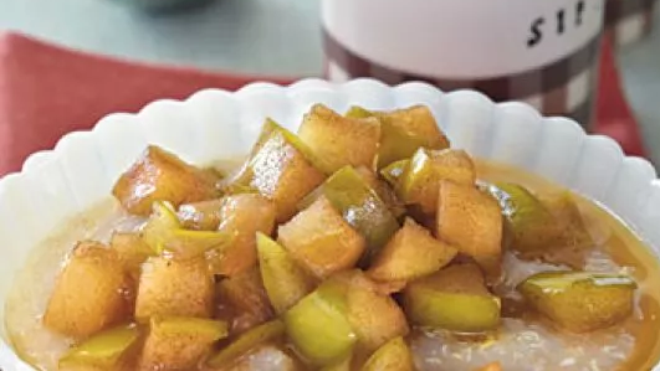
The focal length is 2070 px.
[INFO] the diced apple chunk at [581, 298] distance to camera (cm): 46
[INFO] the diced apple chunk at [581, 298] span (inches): 1
